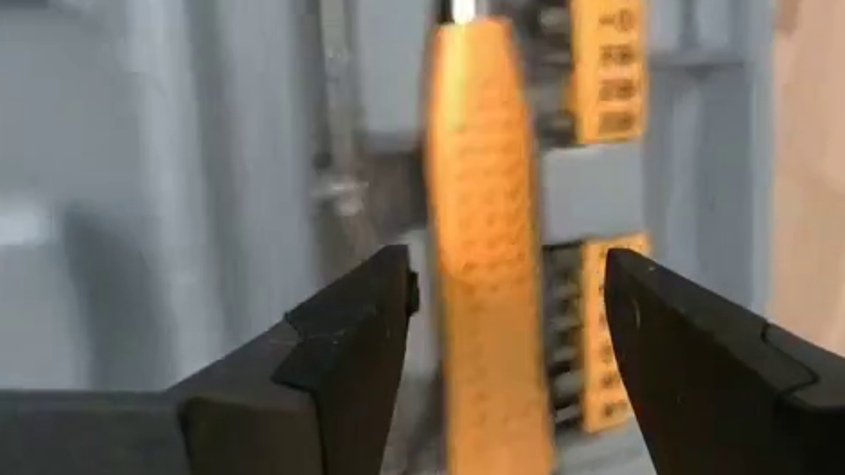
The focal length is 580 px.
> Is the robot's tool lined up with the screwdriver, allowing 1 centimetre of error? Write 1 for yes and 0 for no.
0
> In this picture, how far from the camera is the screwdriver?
approximately 11.6 centimetres
